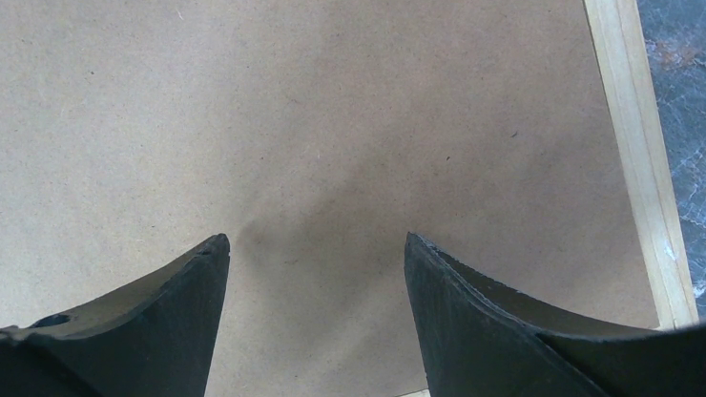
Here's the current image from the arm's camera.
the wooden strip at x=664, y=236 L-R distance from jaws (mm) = right by 129
